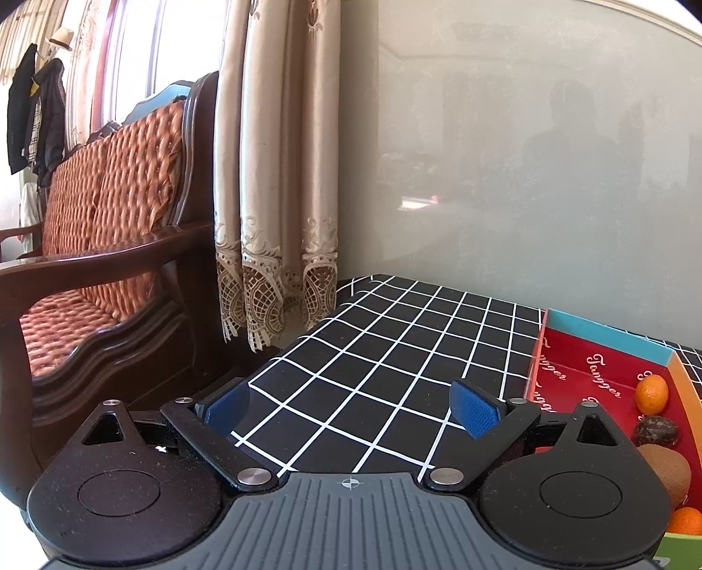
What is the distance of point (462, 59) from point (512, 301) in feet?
1.321

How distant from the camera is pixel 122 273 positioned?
1.338 ft

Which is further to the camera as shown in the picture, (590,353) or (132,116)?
(132,116)

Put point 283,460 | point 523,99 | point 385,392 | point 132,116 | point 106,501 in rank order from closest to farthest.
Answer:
1. point 106,501
2. point 283,460
3. point 385,392
4. point 523,99
5. point 132,116

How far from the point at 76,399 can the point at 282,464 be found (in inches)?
18.36

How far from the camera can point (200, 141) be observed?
1.708 feet

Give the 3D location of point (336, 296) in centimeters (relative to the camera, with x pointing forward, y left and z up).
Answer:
(57.5, 2.5, 1.1)

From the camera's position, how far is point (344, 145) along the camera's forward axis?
53.7cm

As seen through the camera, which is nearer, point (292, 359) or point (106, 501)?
point (106, 501)

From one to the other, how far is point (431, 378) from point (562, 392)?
0.130 metres

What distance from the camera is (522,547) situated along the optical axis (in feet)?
0.122

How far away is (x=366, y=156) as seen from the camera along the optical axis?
1.732 ft

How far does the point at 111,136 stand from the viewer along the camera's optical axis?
2.350ft

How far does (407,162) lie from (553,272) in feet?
0.961

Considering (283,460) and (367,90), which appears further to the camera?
(367,90)

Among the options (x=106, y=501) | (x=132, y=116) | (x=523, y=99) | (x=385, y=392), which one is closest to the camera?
(x=106, y=501)

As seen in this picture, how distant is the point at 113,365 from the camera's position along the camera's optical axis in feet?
1.504

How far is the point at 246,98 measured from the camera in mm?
400

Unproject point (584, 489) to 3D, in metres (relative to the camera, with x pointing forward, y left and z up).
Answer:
(0.047, -0.049, -0.039)

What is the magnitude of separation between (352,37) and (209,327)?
2.052 feet

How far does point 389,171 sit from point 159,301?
0.494 meters

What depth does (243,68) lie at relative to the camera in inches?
15.30

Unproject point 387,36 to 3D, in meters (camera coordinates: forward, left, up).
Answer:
(0.423, -0.062, 0.458)
